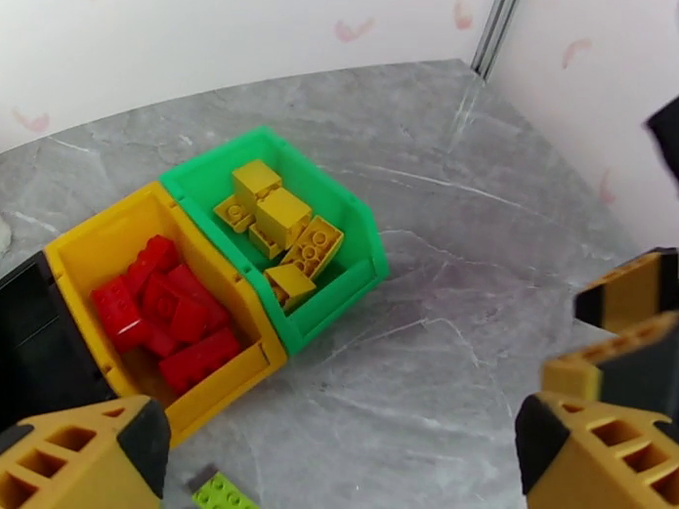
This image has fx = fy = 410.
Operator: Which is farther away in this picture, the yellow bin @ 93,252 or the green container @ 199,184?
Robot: the green container
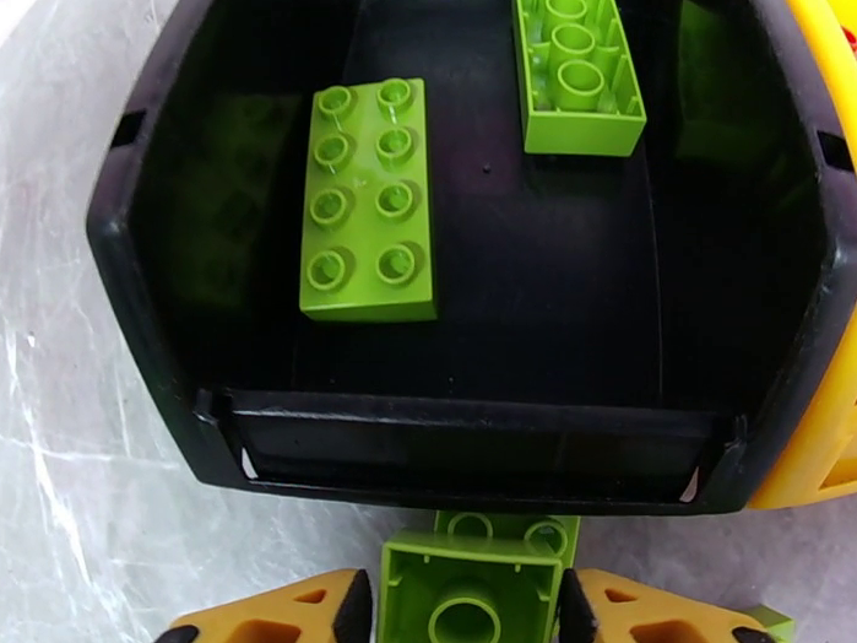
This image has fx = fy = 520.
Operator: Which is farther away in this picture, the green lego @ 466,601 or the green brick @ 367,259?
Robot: the green brick
